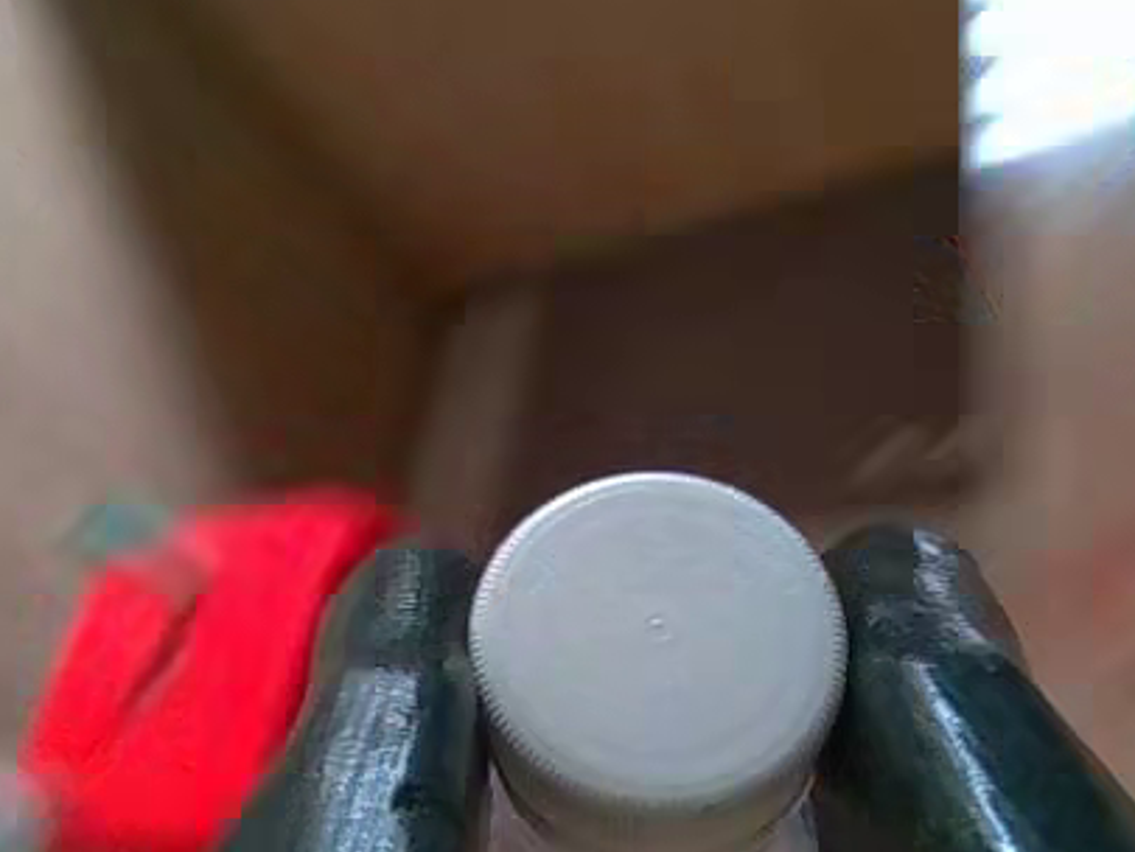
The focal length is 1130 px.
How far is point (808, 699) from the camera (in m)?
0.080
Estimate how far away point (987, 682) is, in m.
0.073
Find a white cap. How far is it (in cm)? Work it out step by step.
Location: (657, 640)
Edges: (477, 668), (844, 668)
Span in the image = 844 - 477 = 367 px
Physical span: about 2.7 cm
Depth = focal length * physical span / span in the image = 1130 * 2.7 / 367 = 8.3 cm
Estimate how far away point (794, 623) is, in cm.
8.3
